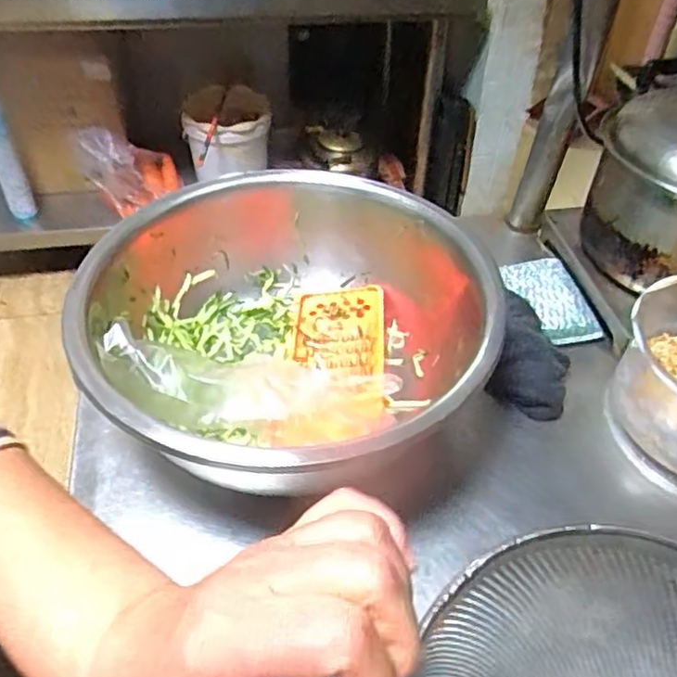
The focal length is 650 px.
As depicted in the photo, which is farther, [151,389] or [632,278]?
[632,278]

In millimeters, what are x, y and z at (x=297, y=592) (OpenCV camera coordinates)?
(-12, 76, 194)

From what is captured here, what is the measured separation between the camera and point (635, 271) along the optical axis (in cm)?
63.2

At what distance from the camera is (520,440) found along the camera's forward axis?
1.873ft

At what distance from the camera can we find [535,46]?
1.519m

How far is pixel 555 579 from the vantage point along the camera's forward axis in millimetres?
283

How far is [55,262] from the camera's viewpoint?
1.878 m

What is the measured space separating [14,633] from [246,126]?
1.622m

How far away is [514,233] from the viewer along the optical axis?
79.3 centimetres

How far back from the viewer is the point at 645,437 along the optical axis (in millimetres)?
532

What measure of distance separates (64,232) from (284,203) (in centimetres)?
132.2

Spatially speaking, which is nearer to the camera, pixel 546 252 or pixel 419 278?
pixel 419 278

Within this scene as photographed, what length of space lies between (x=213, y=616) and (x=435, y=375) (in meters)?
0.423

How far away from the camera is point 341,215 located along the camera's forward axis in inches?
25.00

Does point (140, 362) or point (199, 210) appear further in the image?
point (199, 210)

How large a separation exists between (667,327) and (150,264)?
1.590 ft

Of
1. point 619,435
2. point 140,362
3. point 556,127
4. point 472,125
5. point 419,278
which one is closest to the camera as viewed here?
point 140,362

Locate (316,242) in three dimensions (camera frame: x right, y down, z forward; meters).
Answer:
(-0.022, -0.097, 0.651)

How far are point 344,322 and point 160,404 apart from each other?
0.747 ft

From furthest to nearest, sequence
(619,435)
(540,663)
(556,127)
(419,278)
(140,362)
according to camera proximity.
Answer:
(556,127), (419,278), (619,435), (140,362), (540,663)

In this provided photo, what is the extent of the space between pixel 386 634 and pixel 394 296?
469mm

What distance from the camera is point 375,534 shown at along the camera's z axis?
21.2 cm

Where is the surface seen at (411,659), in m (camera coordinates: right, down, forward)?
(0.022, 0.098, 0.199)
